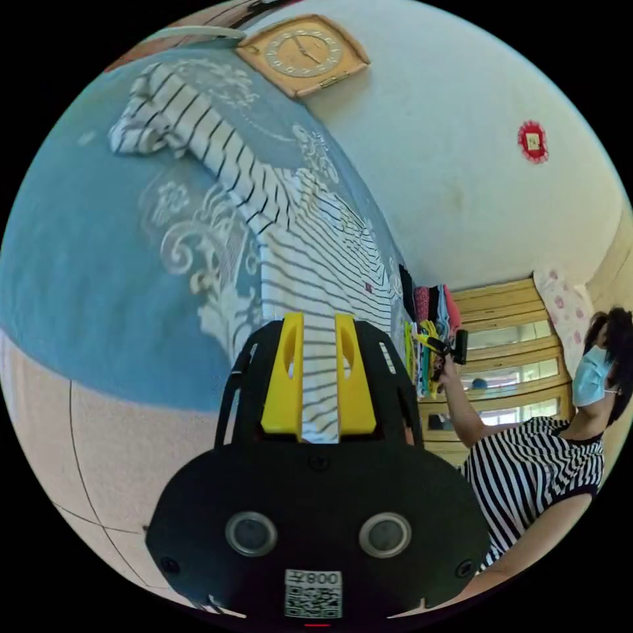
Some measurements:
Input: Given point <459, 298> and point <207, 275>, return the one closer to the camera.
Output: point <207, 275>
Input: Given point <228, 299> and point <442, 275>, return the one closer to the camera.
Output: point <228, 299>
Input: Given point <309, 209> and point <215, 241>, return the one closer to the camera.
Output: point <215, 241>
Input: What distance is there between point <228, 299> and point <215, 241>?
Output: 2.9 in
Input: Please tell me the depth of point <199, 396> as seen from the camera.
Output: 6.0 in
